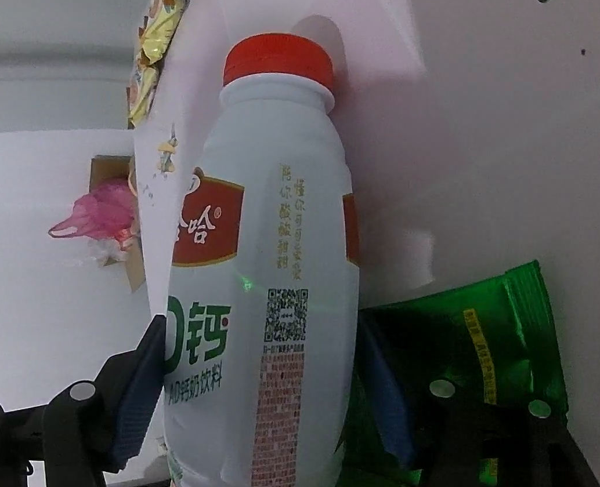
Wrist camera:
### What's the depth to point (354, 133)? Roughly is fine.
It's about 127 mm away.

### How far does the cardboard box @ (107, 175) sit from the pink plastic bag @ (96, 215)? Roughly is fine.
Roughly 163 mm in a straight line.

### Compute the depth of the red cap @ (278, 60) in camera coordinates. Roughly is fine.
That's 109 mm.

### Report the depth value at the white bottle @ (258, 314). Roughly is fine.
90 mm from the camera.

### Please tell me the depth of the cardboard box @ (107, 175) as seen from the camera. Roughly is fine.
Estimated at 1191 mm.

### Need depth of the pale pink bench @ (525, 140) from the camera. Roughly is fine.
76 mm or so.

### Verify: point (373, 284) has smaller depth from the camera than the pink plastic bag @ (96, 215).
Yes.

